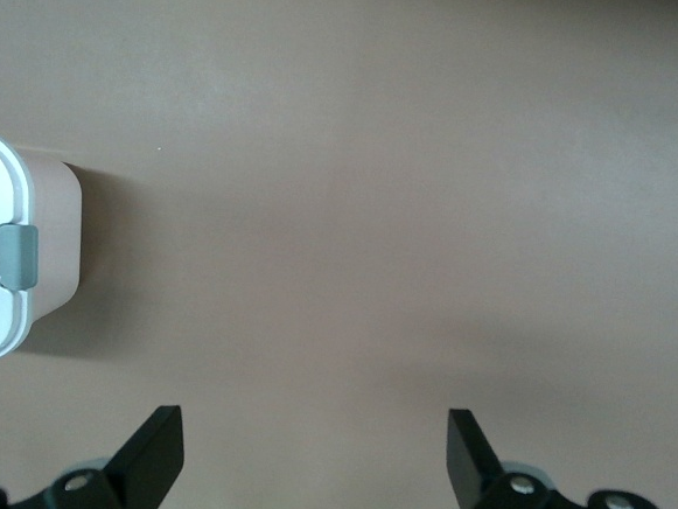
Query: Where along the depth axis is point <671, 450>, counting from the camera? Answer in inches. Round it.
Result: 25 inches
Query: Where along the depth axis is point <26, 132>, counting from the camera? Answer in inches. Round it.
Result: 23 inches
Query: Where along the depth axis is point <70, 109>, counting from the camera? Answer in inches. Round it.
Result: 22 inches
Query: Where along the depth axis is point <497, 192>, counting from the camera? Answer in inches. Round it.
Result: 23 inches
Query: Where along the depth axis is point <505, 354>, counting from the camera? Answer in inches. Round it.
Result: 24 inches
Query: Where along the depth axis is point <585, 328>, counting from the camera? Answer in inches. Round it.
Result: 24 inches
